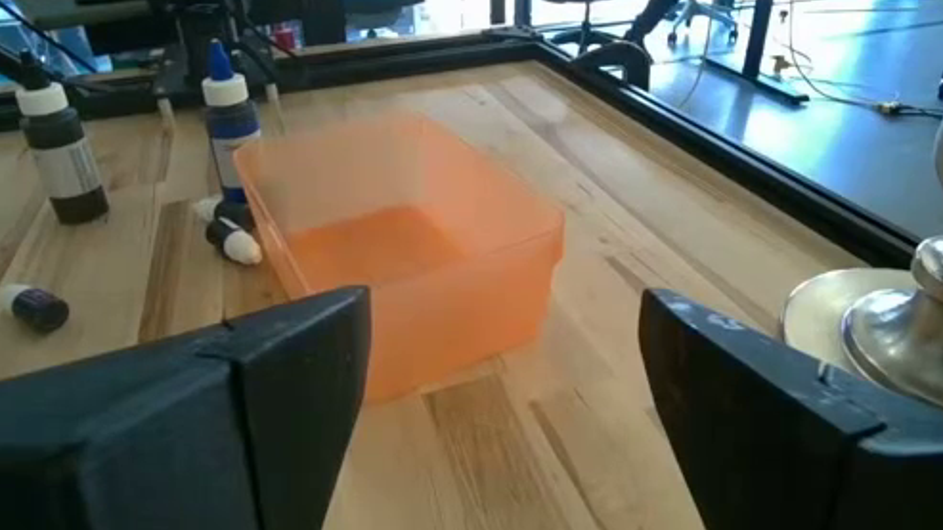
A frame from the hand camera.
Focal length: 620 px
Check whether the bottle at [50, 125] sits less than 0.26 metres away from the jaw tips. no
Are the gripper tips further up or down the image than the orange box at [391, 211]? down
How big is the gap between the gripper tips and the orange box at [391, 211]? approx. 314 millimetres
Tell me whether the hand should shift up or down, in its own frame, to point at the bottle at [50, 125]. down
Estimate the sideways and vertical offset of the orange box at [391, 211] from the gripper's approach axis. left by 56 millimetres / down by 94 millimetres
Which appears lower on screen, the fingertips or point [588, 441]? point [588, 441]
